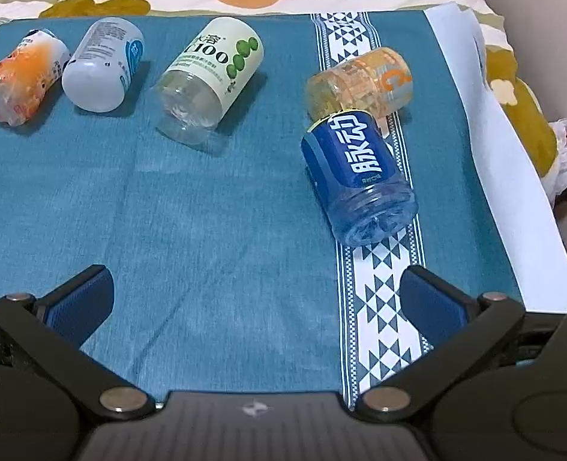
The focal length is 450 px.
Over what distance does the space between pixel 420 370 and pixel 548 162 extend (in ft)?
2.09

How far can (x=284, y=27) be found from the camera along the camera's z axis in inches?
18.12

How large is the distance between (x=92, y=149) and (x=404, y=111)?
0.30 metres

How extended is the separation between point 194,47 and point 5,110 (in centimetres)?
18.6

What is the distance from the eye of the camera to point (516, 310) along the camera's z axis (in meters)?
0.09

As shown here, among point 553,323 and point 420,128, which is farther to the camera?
point 420,128

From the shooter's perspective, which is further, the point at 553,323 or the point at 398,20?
the point at 398,20

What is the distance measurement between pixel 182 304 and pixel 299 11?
0.64m

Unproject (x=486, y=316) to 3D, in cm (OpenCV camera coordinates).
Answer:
(4.2, 1.9, 8.5)

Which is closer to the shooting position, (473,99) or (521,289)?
(521,289)

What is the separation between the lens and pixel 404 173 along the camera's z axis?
1.253 ft

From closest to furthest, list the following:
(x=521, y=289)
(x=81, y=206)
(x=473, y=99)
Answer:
(x=521, y=289), (x=81, y=206), (x=473, y=99)

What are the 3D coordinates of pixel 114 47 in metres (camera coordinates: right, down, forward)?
(-0.151, -0.162, 0.355)

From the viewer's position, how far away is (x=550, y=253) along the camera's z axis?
0.955 ft

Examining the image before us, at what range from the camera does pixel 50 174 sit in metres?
0.35

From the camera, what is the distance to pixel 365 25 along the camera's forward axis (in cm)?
47.9

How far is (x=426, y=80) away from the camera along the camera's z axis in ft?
1.44

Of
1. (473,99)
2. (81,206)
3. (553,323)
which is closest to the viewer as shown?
(553,323)

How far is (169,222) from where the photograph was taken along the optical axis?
34.6 centimetres

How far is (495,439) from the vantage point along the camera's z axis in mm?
50

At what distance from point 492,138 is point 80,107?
36.9 cm

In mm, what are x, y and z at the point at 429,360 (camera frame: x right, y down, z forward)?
(25, 23, 71)

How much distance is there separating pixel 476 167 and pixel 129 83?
0.33m
